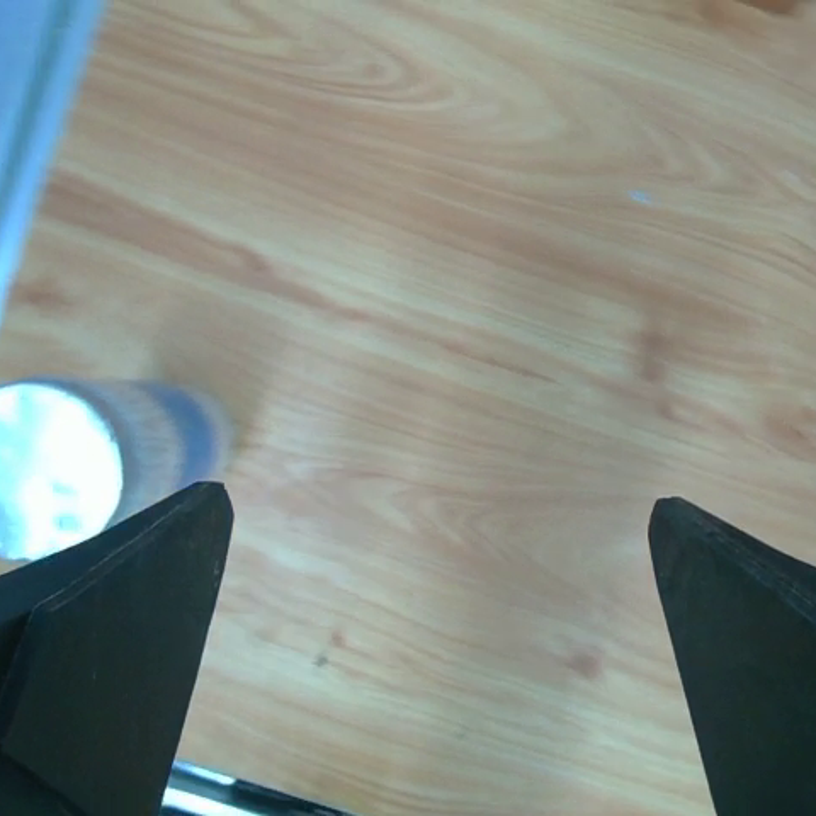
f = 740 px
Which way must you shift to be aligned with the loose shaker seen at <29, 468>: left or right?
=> left
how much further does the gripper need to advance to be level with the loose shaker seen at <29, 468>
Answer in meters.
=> about 0.046 m
